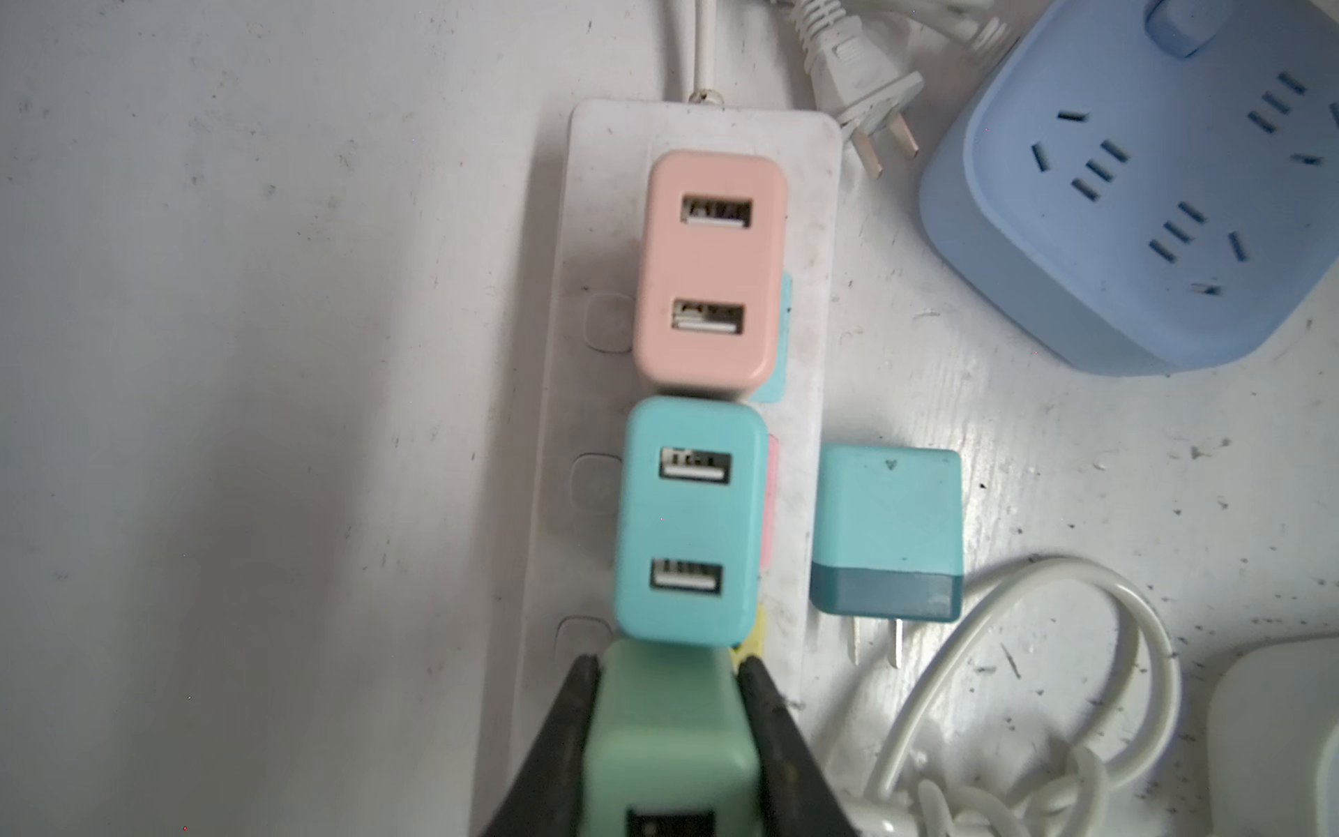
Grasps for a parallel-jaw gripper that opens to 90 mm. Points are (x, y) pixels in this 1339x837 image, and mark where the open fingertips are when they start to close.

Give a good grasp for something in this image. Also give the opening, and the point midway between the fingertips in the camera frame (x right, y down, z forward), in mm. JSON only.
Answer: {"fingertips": [[596, 389], [801, 408]], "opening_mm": 49, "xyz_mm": [7, -2, 112]}

